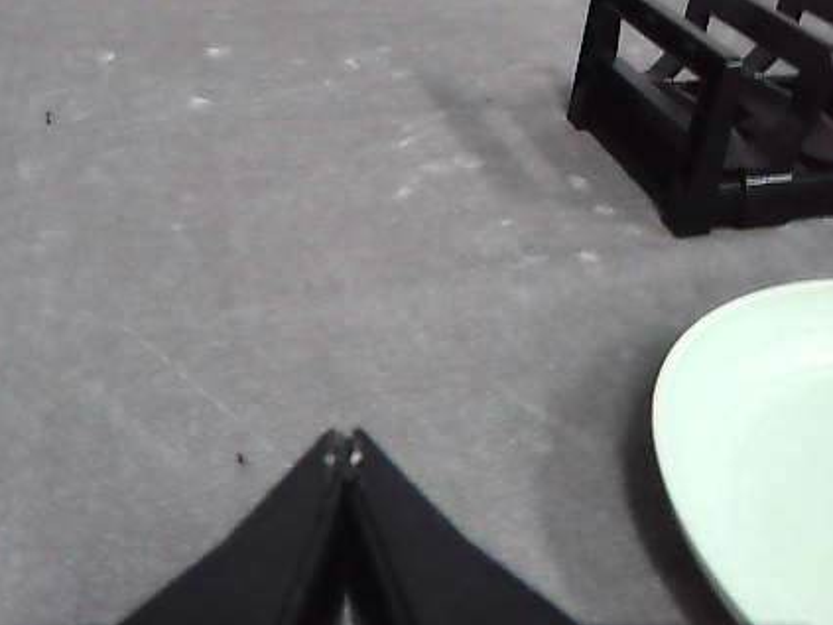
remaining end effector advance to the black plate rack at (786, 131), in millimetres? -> 260 mm
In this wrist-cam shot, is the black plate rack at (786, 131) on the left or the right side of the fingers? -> right
